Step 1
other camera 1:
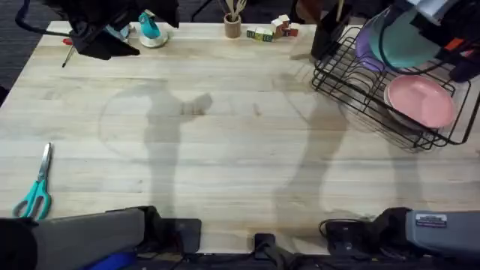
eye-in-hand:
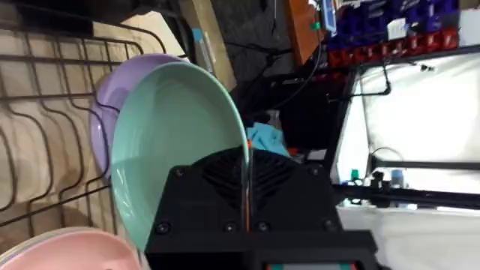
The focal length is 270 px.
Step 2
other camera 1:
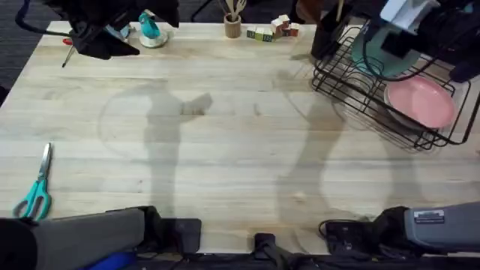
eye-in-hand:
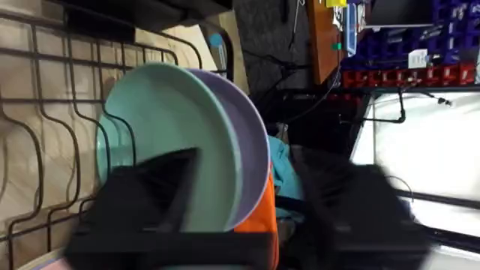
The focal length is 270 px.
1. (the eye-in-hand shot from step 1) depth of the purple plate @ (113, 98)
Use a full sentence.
The purple plate @ (113, 98) has a depth from the camera of 32 centimetres.
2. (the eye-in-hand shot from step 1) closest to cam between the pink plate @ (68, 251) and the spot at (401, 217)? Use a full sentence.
Looking at the pink plate @ (68, 251) and the spot at (401, 217), the camera sits closer to the pink plate @ (68, 251).
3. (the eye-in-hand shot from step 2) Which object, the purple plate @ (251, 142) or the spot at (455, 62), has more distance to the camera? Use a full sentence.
Between the purple plate @ (251, 142) and the spot at (455, 62), the object deeper in the scene is the spot at (455, 62).
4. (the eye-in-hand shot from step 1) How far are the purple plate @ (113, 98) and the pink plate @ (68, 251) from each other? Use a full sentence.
A straight line from the purple plate @ (113, 98) to the pink plate @ (68, 251) would be 16 centimetres long.
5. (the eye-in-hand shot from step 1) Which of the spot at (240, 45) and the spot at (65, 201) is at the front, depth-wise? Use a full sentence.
Of the spot at (240, 45) and the spot at (65, 201), nearest the camera position is the spot at (65, 201).
